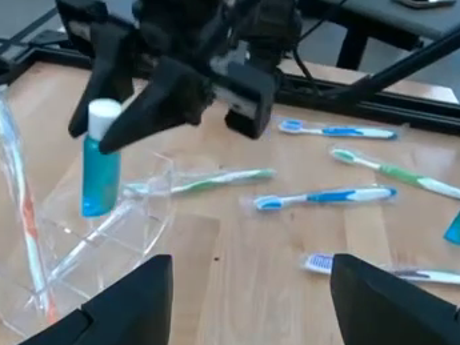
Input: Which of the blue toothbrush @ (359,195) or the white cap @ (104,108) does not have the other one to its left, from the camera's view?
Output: The white cap.
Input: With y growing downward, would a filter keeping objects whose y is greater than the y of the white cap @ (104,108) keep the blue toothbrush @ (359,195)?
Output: Yes.
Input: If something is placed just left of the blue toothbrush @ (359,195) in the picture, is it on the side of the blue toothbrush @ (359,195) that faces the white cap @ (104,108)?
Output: Yes.
